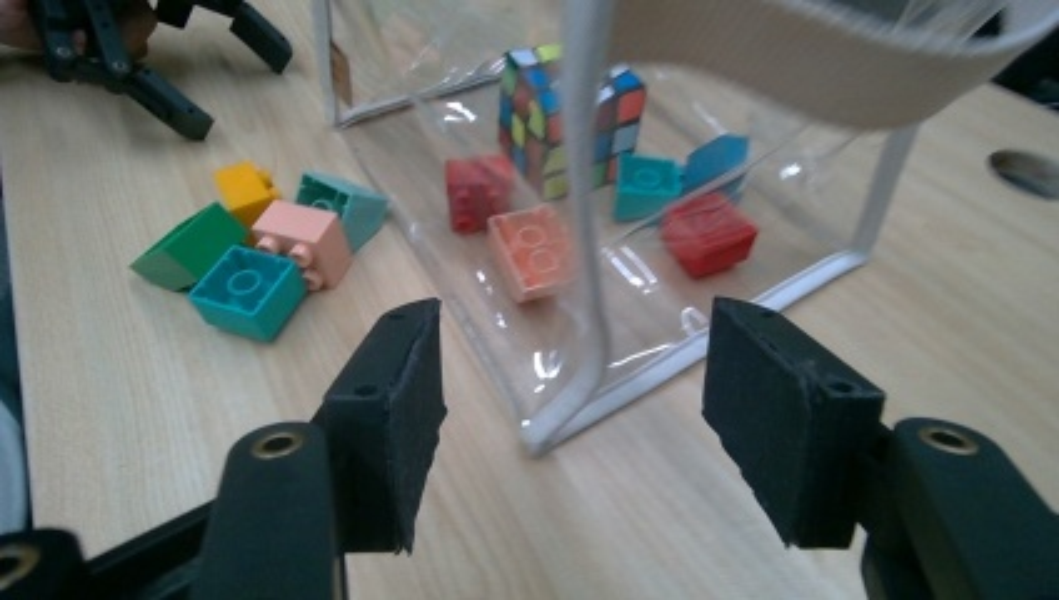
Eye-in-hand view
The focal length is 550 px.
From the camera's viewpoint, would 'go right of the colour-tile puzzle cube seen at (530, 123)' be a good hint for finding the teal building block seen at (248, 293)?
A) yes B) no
B
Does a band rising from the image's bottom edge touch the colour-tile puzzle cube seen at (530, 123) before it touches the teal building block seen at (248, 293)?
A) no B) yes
A
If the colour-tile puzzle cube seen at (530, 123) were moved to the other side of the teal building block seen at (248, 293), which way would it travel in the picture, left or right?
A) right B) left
B
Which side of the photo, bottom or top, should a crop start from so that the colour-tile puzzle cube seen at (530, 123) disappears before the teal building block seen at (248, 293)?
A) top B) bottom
A
